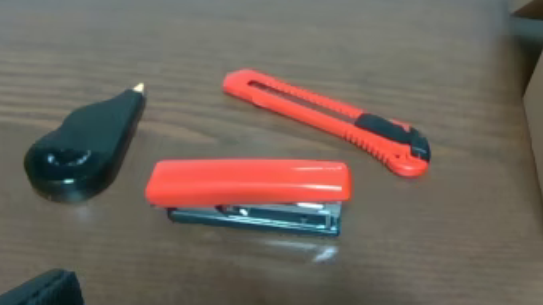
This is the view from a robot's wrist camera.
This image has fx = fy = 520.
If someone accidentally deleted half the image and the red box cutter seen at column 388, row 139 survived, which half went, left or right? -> left
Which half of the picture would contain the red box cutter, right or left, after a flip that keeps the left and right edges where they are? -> right
